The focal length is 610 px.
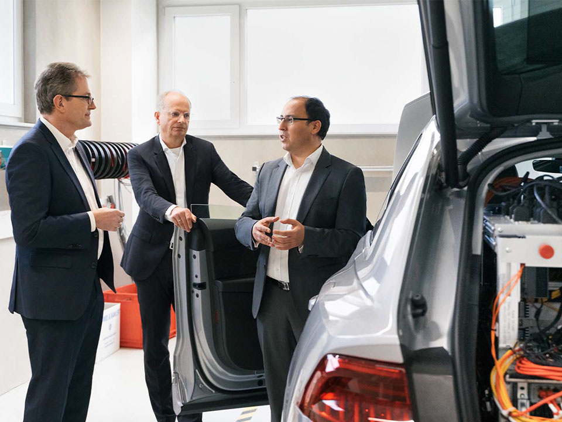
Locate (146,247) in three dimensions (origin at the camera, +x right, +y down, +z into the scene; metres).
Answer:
(-0.59, 0.16, 2.69)

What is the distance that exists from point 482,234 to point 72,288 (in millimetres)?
1447

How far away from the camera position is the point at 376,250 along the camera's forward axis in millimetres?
1278

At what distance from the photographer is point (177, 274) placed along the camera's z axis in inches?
95.3

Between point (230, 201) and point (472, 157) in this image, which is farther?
point (230, 201)

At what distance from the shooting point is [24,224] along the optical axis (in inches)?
80.1

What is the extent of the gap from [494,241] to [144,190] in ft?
5.80

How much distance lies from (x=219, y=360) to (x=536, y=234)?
156 cm

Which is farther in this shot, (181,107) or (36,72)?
(36,72)

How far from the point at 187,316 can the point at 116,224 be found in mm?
476

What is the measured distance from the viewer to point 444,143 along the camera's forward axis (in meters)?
1.12

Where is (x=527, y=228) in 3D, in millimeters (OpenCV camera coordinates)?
(480, 34, 1206)

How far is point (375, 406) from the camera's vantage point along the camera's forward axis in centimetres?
98

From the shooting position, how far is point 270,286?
232cm

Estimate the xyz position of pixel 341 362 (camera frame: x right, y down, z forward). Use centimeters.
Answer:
(10, 25, 101)

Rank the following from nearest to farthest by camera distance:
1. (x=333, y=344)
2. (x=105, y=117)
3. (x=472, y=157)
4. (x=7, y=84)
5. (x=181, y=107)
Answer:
(x=333, y=344), (x=472, y=157), (x=181, y=107), (x=7, y=84), (x=105, y=117)

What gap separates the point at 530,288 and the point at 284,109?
4.39 ft

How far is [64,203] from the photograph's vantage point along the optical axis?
2186mm

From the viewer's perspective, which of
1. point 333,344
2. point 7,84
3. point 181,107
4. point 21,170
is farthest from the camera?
point 7,84

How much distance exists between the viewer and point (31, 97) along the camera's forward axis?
3677 mm

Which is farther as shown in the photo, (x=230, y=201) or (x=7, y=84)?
(x=230, y=201)

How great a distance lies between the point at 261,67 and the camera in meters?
5.01

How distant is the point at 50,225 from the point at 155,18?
11.1ft
